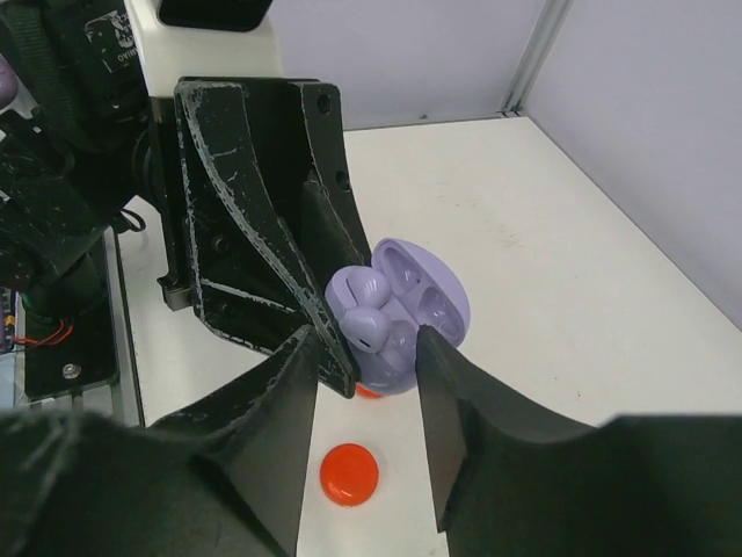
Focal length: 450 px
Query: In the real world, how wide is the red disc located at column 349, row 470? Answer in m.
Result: 0.048m or so.
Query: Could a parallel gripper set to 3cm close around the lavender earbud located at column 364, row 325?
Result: Yep.
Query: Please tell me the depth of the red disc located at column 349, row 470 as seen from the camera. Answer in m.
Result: 0.369m from the camera.
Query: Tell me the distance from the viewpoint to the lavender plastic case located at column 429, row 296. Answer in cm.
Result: I'd say 15.6cm.
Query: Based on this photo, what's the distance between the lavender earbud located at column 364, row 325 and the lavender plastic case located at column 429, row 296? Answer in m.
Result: Roughly 0.025m.
